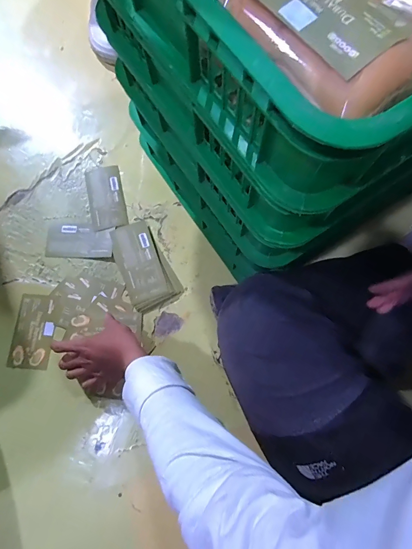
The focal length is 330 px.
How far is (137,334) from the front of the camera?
57.4 cm

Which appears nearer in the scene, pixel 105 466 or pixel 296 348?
pixel 296 348

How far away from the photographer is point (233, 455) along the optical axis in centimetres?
32.3

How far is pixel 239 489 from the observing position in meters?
0.268

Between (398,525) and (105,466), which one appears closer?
(398,525)

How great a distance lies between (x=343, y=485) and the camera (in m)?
0.355

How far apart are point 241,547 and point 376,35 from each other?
36.0 cm

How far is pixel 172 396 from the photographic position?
395 mm

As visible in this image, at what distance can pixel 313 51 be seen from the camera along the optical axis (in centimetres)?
21.9

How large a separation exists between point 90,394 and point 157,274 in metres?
0.233

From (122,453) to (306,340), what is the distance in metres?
0.369

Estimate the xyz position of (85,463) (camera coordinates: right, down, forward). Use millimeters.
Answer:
(-193, 303, 525)

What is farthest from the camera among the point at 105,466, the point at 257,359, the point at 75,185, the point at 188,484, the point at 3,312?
the point at 75,185

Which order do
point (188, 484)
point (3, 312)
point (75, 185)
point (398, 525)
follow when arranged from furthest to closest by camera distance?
point (75, 185)
point (3, 312)
point (188, 484)
point (398, 525)

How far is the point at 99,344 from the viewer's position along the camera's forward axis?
0.491 m

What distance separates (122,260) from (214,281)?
0.176 m

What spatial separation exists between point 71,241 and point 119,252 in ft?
0.329

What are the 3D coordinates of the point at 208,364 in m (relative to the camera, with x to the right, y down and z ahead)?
(0.004, 0.154, 0.560)

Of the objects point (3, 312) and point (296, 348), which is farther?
point (3, 312)

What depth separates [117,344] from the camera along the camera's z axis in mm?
486

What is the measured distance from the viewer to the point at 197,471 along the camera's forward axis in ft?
1.024

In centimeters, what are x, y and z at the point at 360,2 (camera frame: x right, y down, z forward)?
(10.7, -18.9, 22.8)

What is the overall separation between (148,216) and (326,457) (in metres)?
0.484
